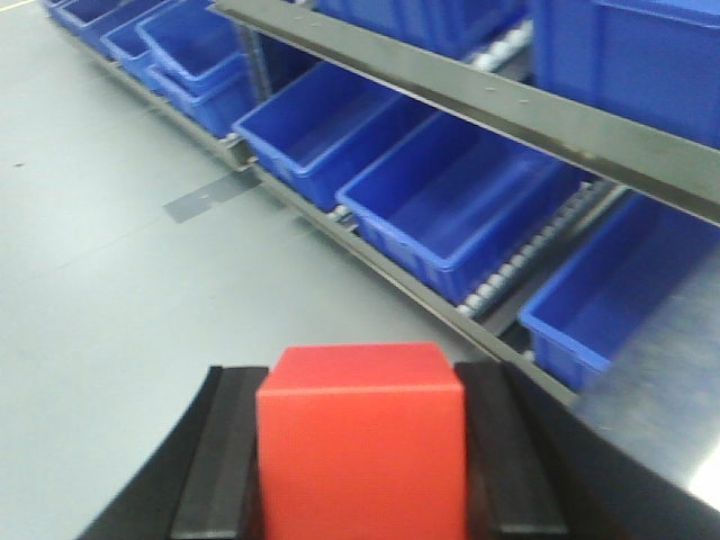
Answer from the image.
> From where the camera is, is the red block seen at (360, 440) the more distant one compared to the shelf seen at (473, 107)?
No
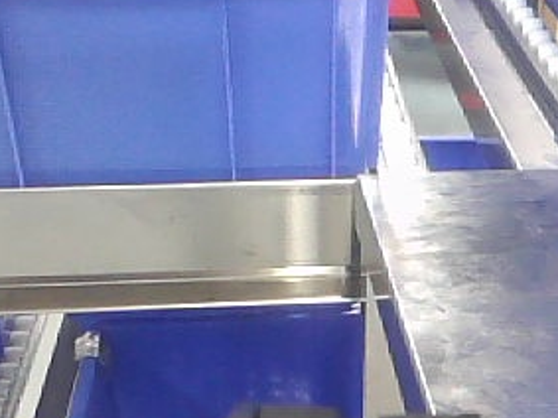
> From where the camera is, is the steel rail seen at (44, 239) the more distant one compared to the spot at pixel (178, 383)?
No
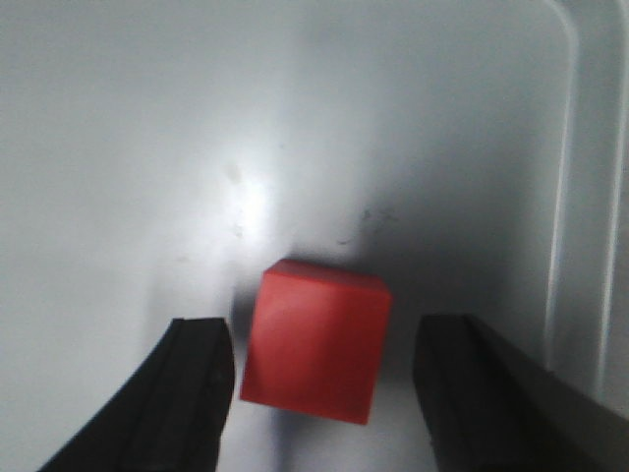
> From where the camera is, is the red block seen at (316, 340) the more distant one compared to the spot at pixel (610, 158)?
No
